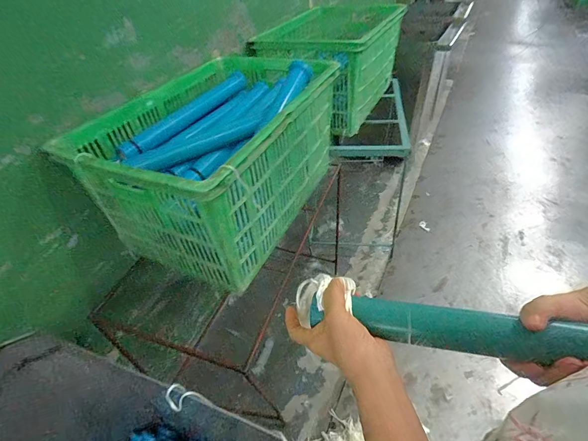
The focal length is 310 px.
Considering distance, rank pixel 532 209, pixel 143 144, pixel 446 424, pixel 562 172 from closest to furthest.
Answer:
pixel 143 144 < pixel 446 424 < pixel 532 209 < pixel 562 172

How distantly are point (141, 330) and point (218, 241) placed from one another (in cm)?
71.6

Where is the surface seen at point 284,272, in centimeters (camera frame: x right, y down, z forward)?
(-5.0, 26.5, 161.4)

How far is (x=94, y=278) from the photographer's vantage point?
0.847m

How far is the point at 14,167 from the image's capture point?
0.593 meters

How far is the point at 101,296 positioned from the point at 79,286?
0.084 metres

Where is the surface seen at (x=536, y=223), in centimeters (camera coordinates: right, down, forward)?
(134.0, 1.8, 173.4)

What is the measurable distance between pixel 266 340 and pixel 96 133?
3.250 feet

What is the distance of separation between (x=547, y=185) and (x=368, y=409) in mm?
2360

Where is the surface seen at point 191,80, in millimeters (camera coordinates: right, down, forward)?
(-300, -411, 919)

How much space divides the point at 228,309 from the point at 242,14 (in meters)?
1.155

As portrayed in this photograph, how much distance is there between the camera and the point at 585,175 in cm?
203.3

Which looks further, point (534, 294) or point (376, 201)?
point (376, 201)

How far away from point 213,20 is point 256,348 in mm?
1181

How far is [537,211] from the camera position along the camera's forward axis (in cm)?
179.9

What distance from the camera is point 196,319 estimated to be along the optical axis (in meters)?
1.280

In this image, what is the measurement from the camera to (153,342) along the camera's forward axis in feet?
3.742

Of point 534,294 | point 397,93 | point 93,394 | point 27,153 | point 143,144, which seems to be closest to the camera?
point 27,153

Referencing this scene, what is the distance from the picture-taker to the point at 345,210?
2.034m

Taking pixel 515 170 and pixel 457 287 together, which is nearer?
pixel 457 287

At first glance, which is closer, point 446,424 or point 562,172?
point 446,424

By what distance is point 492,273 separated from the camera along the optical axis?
1.503 meters

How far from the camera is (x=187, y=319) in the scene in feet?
4.085
